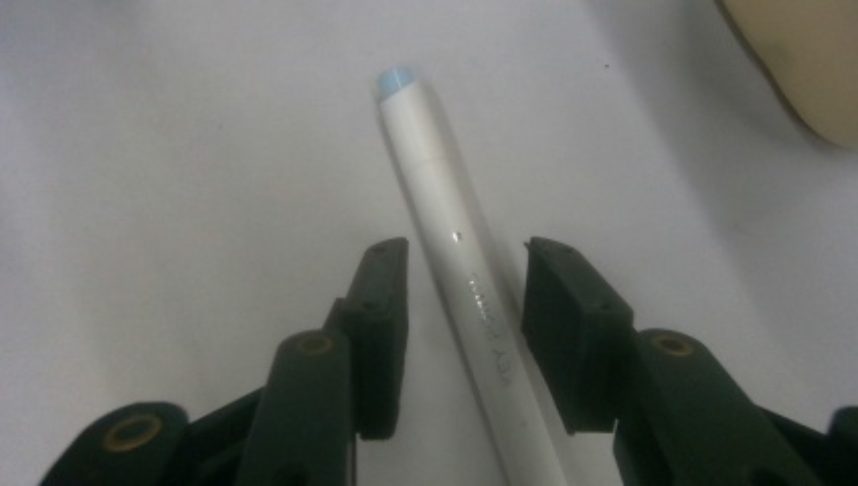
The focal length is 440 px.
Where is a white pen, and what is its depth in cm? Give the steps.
Position in the image: (456, 258)
Endpoints: (442, 290), (488, 273)
Span in the image = √((488 − 442)² + (290 − 273)²) = 49 px
True span ≈ 1.3 cm
Depth = focal length × true span ÷ span in the image = 440 × 1.3 ÷ 49 = 11.7 cm
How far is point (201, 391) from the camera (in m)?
0.118
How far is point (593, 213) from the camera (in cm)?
12.1
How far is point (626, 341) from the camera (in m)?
0.070
